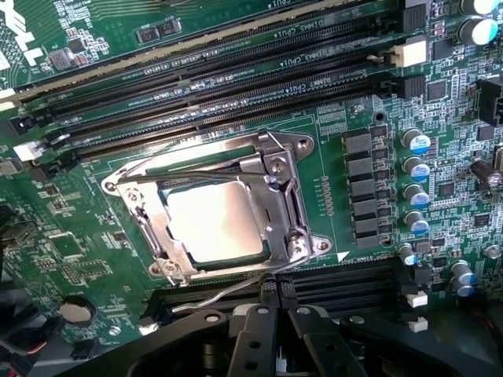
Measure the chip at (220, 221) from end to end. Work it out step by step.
Real span: about 4.3 cm
Opposite edges: (172, 232), (255, 214)
Span in pixels = sqrt((255 - 172)^2 + (232 - 214)^2) = 85 px
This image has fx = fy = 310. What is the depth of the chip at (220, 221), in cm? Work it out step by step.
Depth = focal length * real span / span in pixels = 310 * 4.3 / 85 = 15.7 cm
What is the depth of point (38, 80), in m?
0.13
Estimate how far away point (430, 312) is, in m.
0.18
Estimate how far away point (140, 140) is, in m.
0.14
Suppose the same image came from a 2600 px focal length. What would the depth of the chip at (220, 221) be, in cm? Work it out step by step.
Depth = focal length * real span / span in pixels = 2600 * 4.3 / 85 = 131.5 cm
